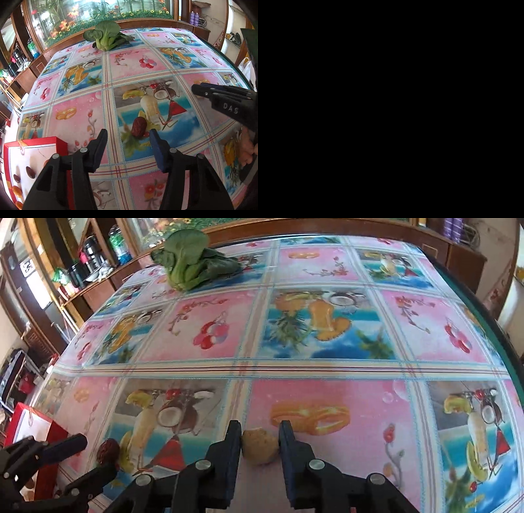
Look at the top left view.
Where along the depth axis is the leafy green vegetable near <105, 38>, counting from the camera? ~248 mm
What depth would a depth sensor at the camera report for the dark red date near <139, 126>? ~124 mm
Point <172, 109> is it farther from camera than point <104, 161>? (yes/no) yes
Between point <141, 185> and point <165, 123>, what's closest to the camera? point <141, 185>
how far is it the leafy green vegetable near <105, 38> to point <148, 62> ~160 mm
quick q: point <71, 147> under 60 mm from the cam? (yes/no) no
